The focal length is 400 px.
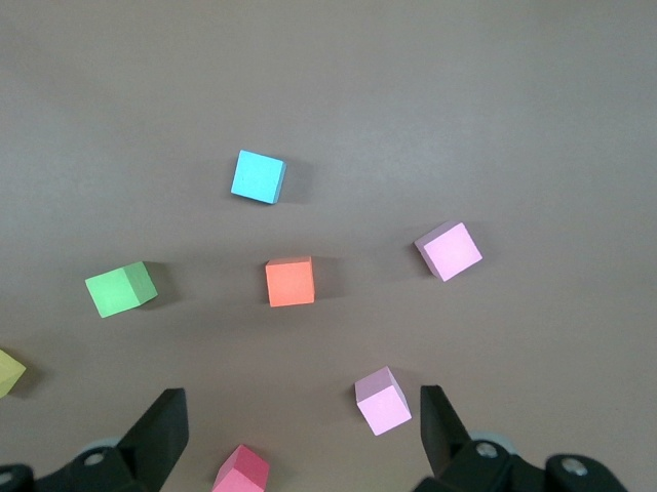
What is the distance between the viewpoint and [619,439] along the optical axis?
640 mm

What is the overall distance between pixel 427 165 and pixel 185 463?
61.6 cm

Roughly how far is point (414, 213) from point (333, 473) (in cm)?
44.4

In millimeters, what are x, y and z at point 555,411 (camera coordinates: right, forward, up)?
(364, 635, -265)

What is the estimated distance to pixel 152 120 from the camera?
22.85 inches

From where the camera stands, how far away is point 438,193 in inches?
23.33

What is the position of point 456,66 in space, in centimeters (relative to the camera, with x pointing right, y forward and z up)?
(18.1, 56.9, 26.2)

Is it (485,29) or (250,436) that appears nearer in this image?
(485,29)

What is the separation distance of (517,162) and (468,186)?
80 millimetres

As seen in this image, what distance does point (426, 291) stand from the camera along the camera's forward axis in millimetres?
612

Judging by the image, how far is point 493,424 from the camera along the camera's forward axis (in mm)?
639

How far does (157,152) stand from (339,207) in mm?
282

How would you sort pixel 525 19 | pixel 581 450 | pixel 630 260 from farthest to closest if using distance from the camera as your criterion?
pixel 581 450, pixel 630 260, pixel 525 19

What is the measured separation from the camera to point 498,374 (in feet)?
2.061

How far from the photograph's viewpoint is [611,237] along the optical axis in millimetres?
599

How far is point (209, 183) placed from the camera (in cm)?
59.2

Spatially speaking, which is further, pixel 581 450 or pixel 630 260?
pixel 581 450

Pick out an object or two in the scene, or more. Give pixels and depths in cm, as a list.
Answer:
- red block (241,472): 59.2 cm
- pink block (383,400): 56.9 cm
